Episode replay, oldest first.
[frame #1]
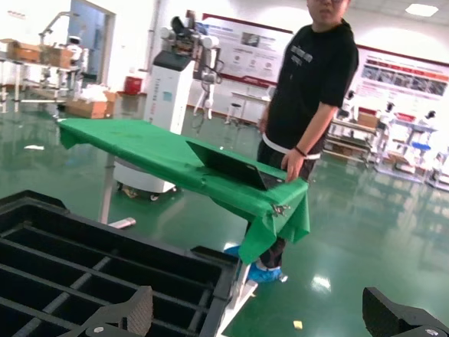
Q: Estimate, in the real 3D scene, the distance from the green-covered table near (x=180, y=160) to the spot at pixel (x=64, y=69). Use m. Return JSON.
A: {"estimate_m": 4.16}
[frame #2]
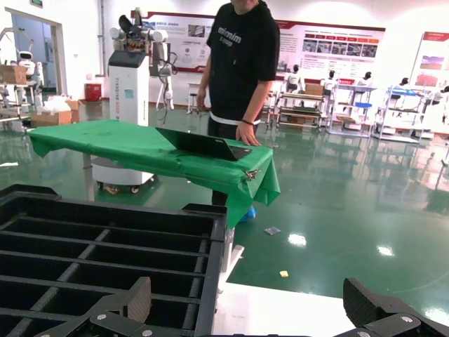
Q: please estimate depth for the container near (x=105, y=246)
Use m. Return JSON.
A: {"estimate_m": 0.35}
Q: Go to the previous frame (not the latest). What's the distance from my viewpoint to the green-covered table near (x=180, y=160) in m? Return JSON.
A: {"estimate_m": 1.32}
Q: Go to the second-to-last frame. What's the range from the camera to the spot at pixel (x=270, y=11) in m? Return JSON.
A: {"estimate_m": 6.60}
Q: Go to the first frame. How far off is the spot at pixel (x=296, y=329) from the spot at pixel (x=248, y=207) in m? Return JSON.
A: {"estimate_m": 0.84}
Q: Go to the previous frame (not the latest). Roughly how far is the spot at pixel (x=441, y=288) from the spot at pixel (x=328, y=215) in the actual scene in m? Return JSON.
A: {"estimate_m": 1.17}
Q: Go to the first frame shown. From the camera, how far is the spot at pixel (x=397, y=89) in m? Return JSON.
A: {"estimate_m": 6.11}
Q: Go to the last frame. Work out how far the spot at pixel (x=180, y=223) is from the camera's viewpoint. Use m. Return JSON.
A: {"estimate_m": 0.40}
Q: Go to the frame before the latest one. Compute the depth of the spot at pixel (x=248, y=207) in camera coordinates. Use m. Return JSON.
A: {"estimate_m": 1.05}
